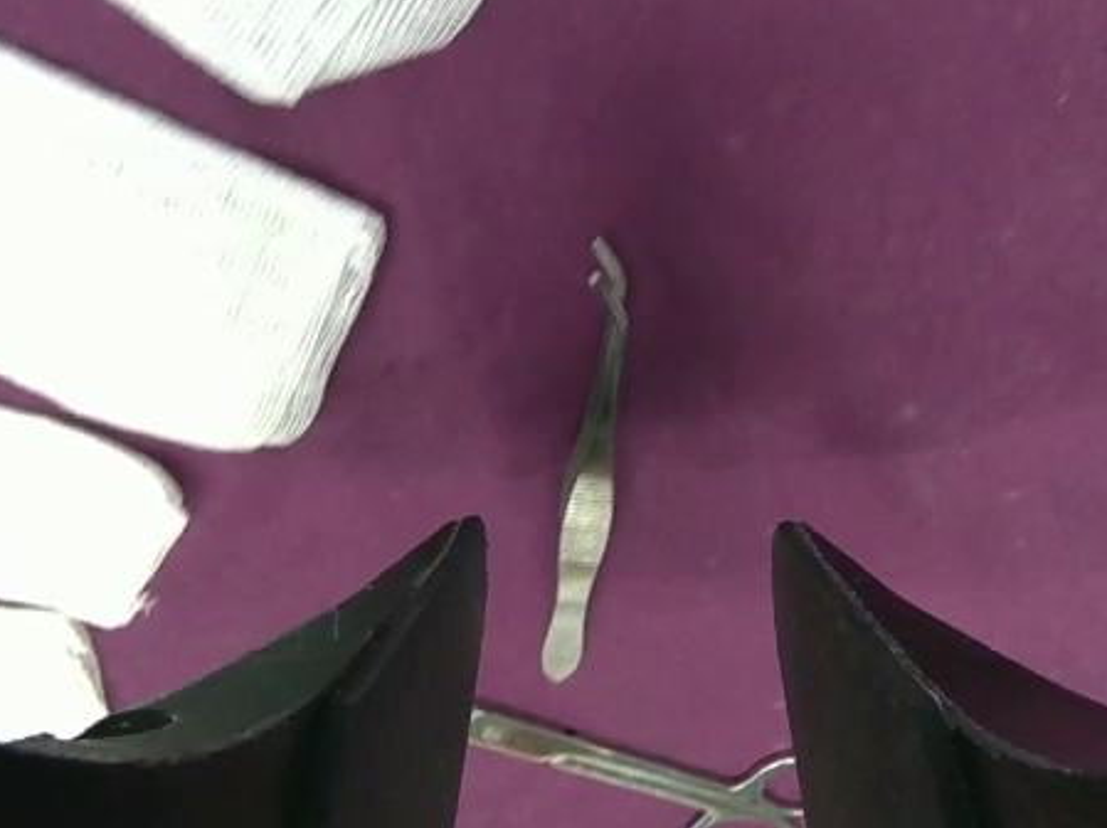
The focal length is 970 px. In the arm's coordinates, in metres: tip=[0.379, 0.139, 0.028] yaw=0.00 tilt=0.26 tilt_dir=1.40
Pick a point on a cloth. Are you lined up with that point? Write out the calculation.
Cloth: at (33, 230)
Where the gripper would land: (623, 482)
Error right in the image ~ -0.079 m
Error up in the image ~ 0.048 m
Image right, in the arm's axes = (cos(yaw), sin(yaw)) = (cos(0.00), sin(0.00)) = (1.000, 0.000)
Image up, in the arm's axes = (-sin(yaw), cos(yaw)) = (0.000, 1.000)
Move = error right * image right + error up * image up = -0.079 * (1.000, 0.000) + 0.048 * (0.000, 1.000) = (-0.079, 0.048) m
Target = tip + move = (0.379, 0.139) + (-0.079, 0.048) = (0.300, 0.187) m
Length of the move = sqrt((-0.079)**2 + 0.048**2) = 0.092 m
Lined up (within 0.02 m)? 0.092 >= 0.02, so no
